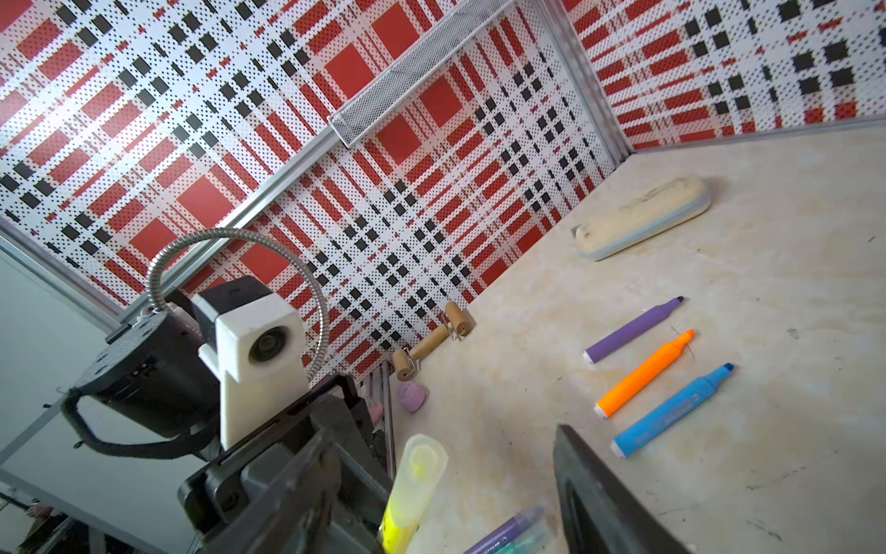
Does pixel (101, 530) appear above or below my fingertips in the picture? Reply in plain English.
Pixel (101, 530) appears below the fingertips in the picture.

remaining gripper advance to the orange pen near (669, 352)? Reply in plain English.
Approx. 18.0 centimeters.

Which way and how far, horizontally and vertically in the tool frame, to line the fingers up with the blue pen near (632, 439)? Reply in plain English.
The gripper should go 16.2 centimeters right and 15.6 centimeters down.

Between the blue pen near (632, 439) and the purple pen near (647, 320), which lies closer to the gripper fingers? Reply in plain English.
The blue pen sits closer.

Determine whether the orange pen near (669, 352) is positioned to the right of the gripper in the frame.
Yes

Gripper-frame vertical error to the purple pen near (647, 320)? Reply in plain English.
It's 11.3 centimeters down in the gripper's frame.

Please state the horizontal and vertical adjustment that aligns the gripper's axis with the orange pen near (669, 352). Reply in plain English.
Shift 21.8 centimeters right and 11.5 centimeters down.

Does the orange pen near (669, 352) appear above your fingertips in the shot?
Yes.

